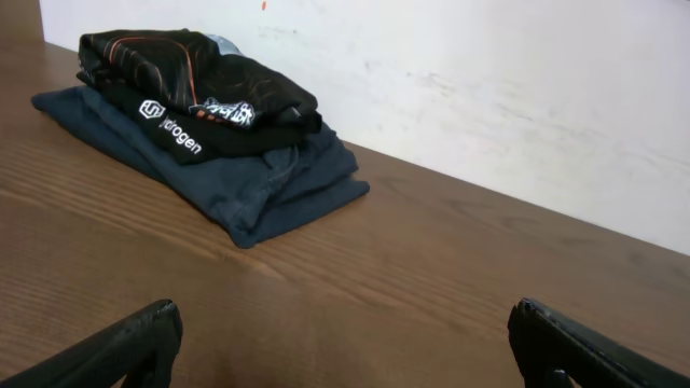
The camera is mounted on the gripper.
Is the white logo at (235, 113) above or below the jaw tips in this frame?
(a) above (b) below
a

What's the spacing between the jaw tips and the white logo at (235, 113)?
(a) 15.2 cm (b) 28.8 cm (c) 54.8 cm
b

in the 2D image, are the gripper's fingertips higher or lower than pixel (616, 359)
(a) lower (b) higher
b

